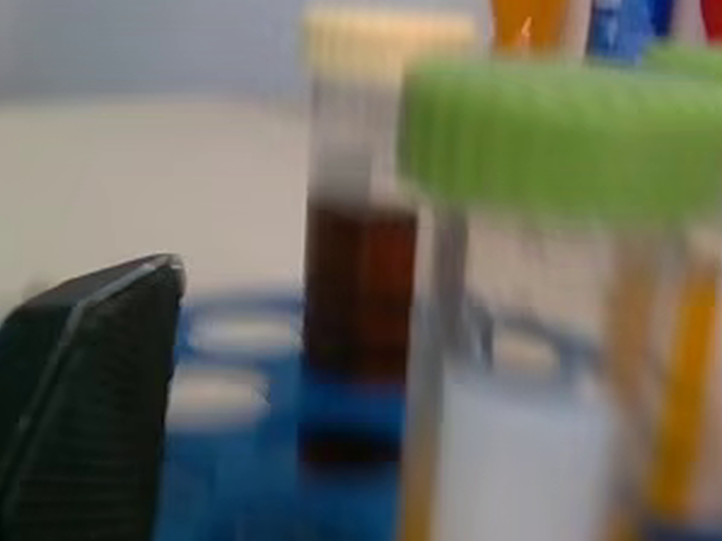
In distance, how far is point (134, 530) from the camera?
0.081 metres

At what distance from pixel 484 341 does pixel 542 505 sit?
0.85 inches

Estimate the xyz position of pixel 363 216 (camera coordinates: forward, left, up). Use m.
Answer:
(0.193, -0.001, 0.011)

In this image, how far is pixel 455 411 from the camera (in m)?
0.113

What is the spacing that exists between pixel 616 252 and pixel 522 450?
0.027 m

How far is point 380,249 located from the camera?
0.195 metres

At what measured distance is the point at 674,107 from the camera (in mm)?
91

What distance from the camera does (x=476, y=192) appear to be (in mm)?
95

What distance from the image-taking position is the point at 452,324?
106 millimetres

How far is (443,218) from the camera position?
10.3 cm

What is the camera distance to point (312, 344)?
0.210 m

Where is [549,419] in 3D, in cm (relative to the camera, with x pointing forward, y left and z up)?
(10.9, -2.2, -1.7)

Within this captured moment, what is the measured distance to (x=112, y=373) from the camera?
0.081 m

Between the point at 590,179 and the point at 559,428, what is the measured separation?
0.033 meters

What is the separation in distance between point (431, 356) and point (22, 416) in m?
0.054

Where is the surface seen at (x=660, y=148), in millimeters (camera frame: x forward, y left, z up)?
(90, -29, 12)
